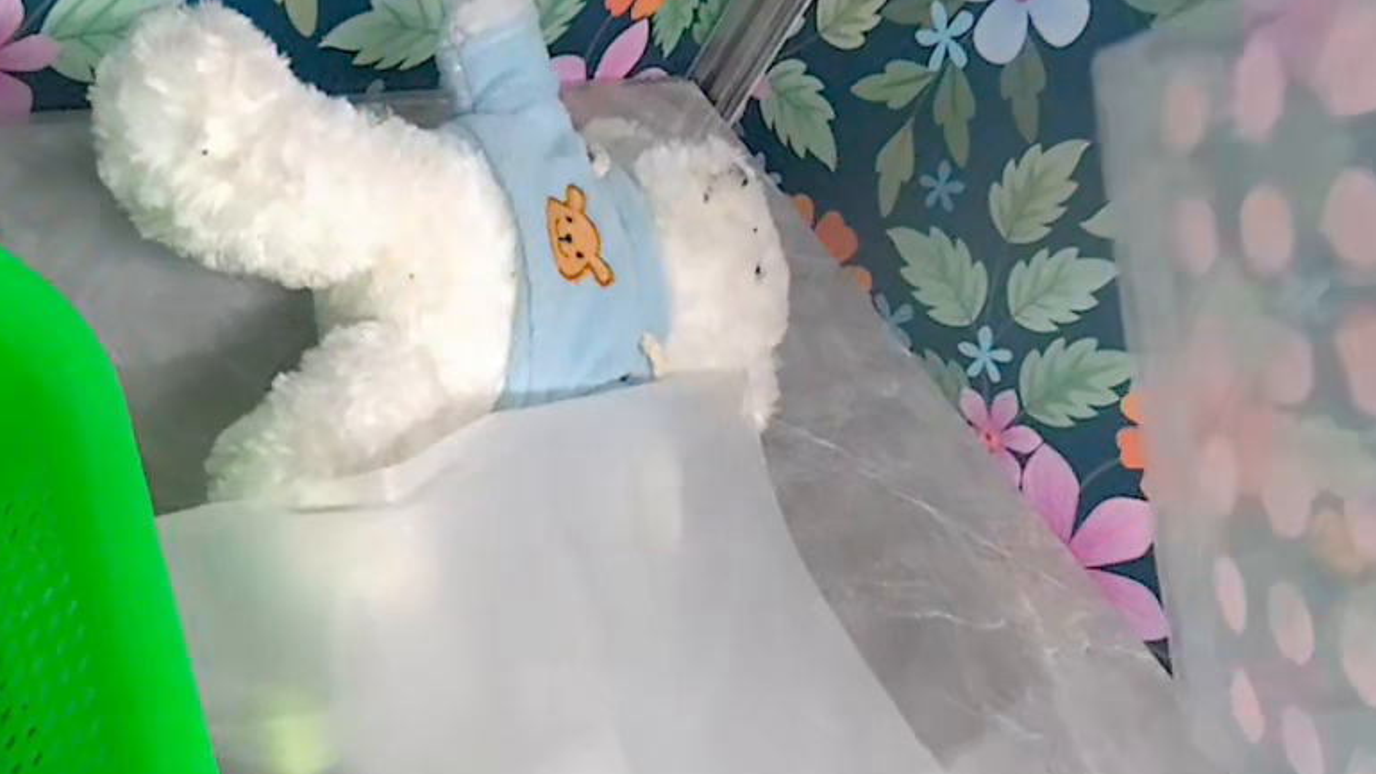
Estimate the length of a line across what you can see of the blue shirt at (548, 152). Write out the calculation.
True size ~ 14.3 cm
Opposite edges: (523, 19), (594, 391)
Apparent size = sqrt((594 - 523)**2 + (391 - 19)**2) = 379 px
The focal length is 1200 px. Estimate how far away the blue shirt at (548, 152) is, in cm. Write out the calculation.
Distance from the camera = focal length * true size / apparent size = 1200 * 14.3 / 379 = 45.3 cm
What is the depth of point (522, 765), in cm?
37.5
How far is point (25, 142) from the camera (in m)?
0.472
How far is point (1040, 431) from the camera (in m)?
0.740
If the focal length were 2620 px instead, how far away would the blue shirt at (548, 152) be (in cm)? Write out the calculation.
Distance from the camera = focal length * true size / apparent size = 2620 * 14.3 / 379 = 98.9 cm
